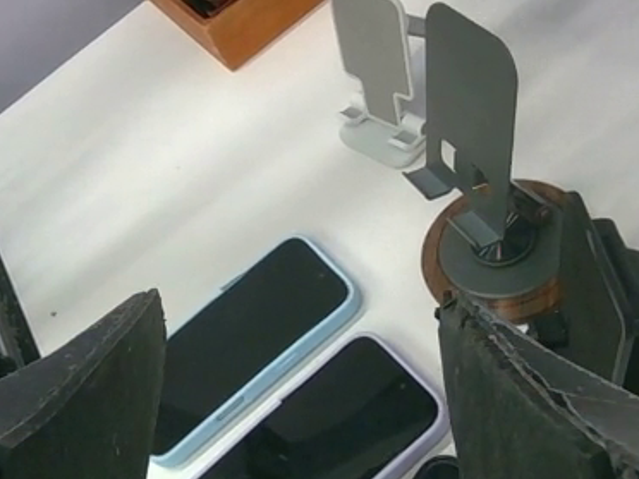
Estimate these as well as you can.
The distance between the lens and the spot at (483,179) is 0.352 meters.
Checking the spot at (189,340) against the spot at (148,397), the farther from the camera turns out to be the spot at (189,340).
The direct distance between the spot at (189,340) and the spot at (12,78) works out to 0.485 meters.
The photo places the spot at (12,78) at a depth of 0.789 meters.
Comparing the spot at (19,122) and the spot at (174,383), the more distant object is the spot at (19,122).
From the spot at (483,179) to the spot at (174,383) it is 0.214 meters.
